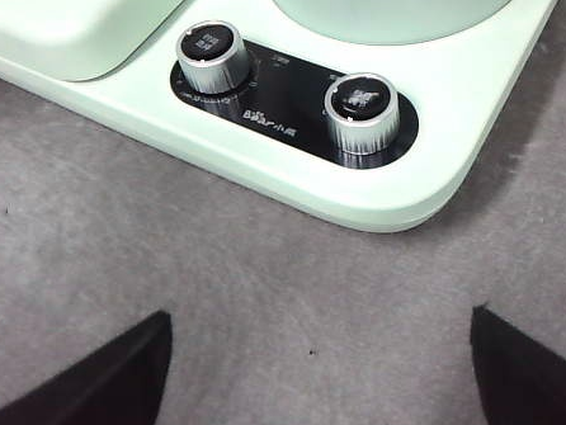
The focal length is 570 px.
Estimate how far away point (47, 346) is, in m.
0.29
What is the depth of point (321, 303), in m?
0.28
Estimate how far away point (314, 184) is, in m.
0.26
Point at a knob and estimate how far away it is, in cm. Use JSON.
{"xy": [212, 53], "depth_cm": 28.2}
